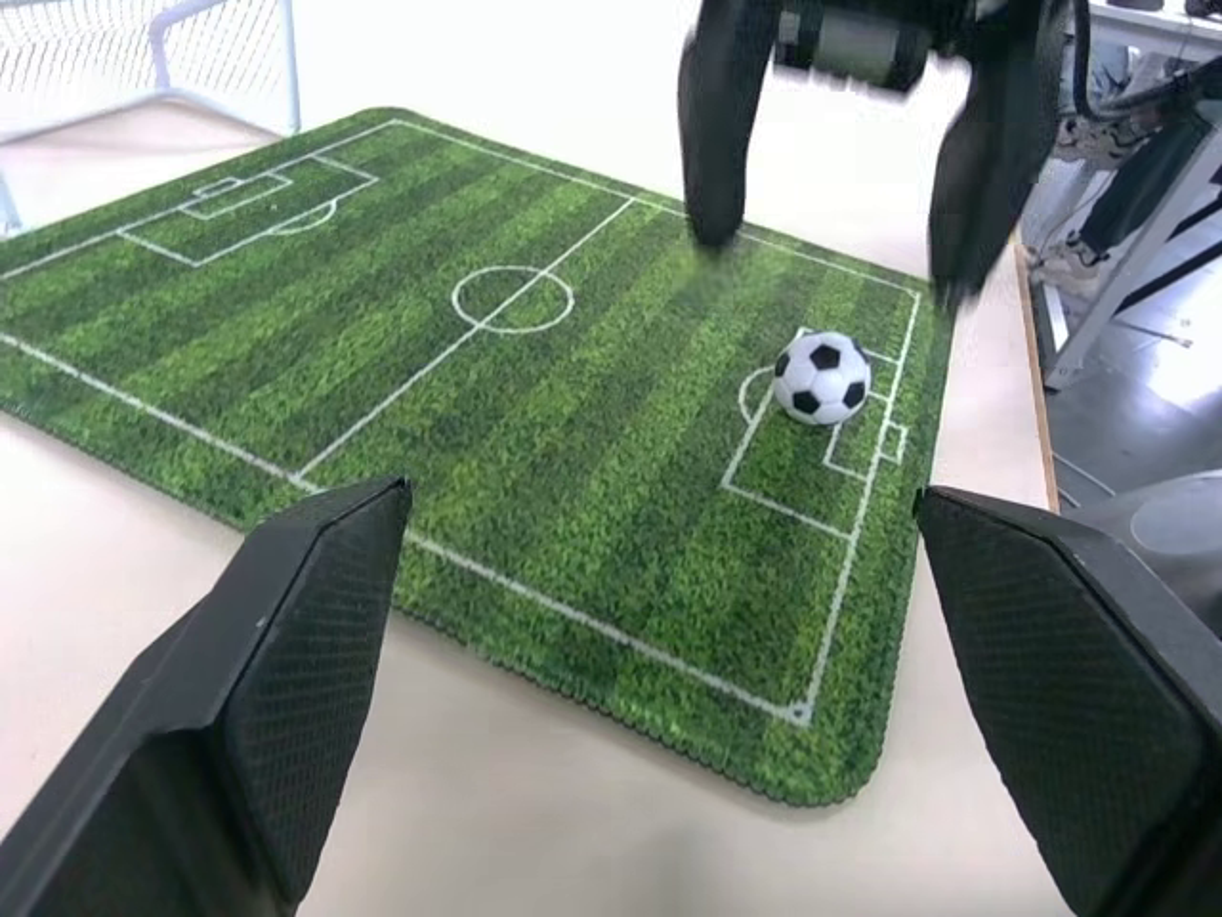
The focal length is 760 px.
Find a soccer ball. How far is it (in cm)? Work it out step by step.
Location: (821, 381)
Endpoints: (774, 379), (869, 379)
Size in pixels = 869 − 774 = 95 px
True size ≈ 2.2 cm
Depth = focal length × true size / size in pixels = 760 × 2.2 / 95 = 17.6 cm
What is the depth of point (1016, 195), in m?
0.137
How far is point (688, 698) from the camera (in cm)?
12.0
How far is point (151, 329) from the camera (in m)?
0.174
